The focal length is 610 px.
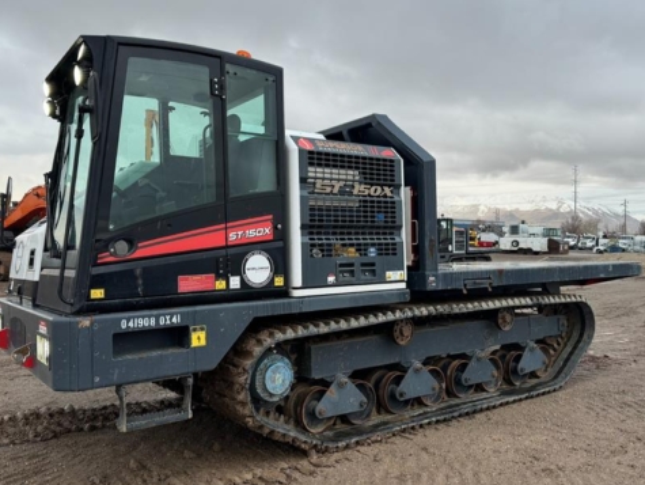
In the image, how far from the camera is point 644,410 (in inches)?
254

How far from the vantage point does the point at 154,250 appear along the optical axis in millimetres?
4235

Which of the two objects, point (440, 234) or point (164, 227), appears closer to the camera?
point (164, 227)

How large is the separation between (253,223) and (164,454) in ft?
7.12

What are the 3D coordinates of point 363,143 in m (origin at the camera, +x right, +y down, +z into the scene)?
(0.42, -1.02, 6.23)

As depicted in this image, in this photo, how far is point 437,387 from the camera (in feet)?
20.2

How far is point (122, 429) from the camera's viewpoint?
4.11 m

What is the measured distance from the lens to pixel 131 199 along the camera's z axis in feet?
13.8

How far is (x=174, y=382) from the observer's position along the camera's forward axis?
219 inches

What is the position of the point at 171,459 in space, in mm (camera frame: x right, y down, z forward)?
(-1256, 1808, 5058)

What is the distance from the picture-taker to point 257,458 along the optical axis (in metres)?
5.09

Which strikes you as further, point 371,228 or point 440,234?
point 440,234

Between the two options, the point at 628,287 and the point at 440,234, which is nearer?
the point at 440,234

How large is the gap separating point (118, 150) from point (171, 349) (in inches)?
56.4

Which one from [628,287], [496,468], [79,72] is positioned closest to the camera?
[79,72]

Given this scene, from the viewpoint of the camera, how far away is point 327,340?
536 centimetres

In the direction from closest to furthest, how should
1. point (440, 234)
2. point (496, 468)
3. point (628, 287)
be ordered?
point (496, 468)
point (440, 234)
point (628, 287)

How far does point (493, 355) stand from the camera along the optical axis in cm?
707

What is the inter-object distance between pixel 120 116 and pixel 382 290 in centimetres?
268

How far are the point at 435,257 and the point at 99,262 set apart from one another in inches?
125

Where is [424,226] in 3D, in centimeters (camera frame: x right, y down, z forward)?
(98, -16, 590)

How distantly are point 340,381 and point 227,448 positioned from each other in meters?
1.15

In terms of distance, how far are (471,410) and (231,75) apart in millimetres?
4060
